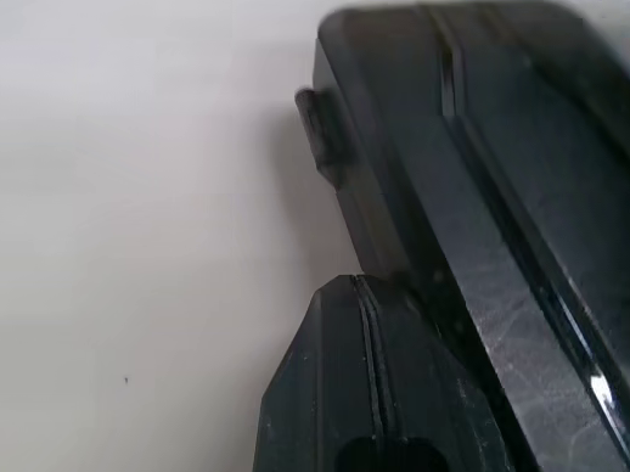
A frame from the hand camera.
Euclidean the spot at 602,298–the spot at 336,388 (cm):
5
the spot at 254,284 z-depth (cm):
11
d(the spot at 445,282, the spot at 145,276) (cm):
7
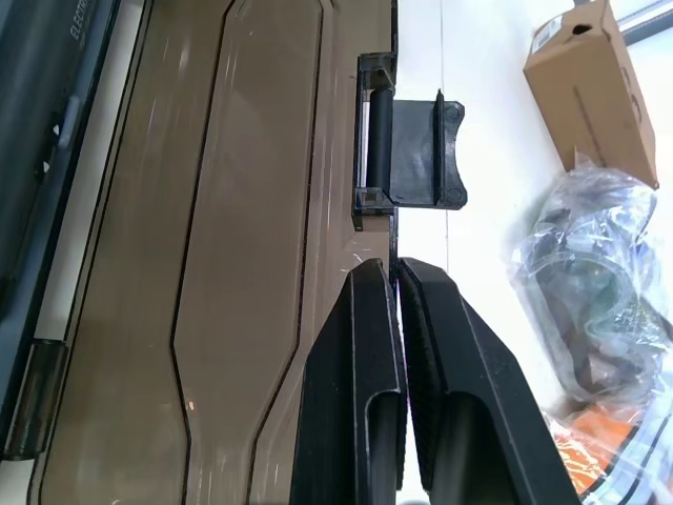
Euclidean the spot at 309,64–the spot at 359,182 (cm):
5
the spot at 297,169 z-depth (cm):
13
d(the spot at 399,263, the spot at 643,415) (cm):
40
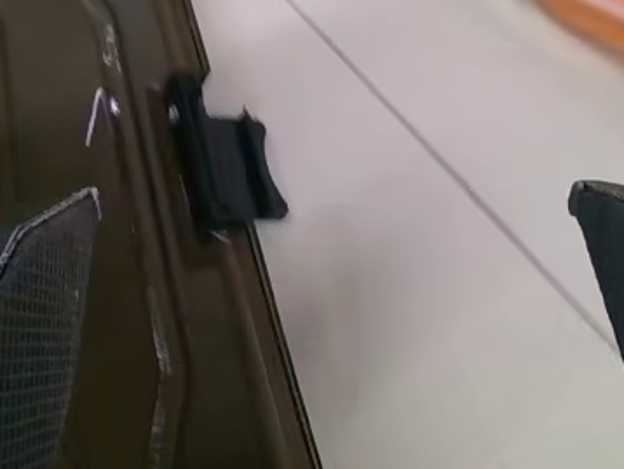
Euclidean the spot at 276,225–the spot at 302,88 (cm):
6
the spot at 152,51 z-depth (cm):
21
d(the spot at 319,373, the spot at 152,51) (cm):
11
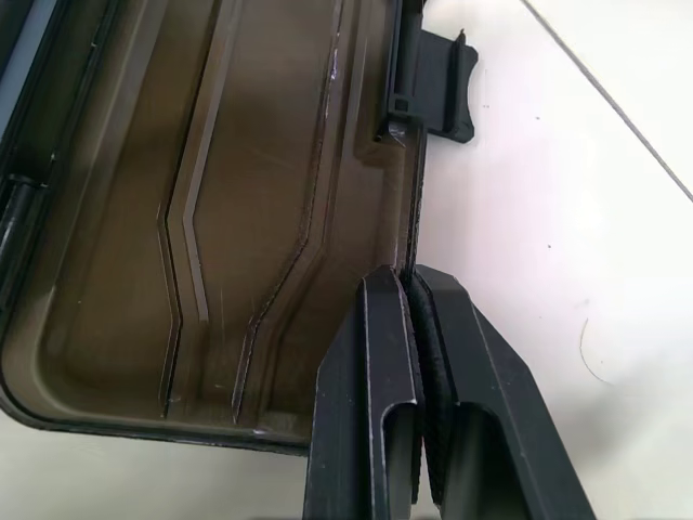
Euclidean the spot at 352,156–the spot at 154,302 (cm):
6
the spot at 305,158 z-depth (cm):
11
d(the spot at 49,482, the spot at 305,158) (cm):
9
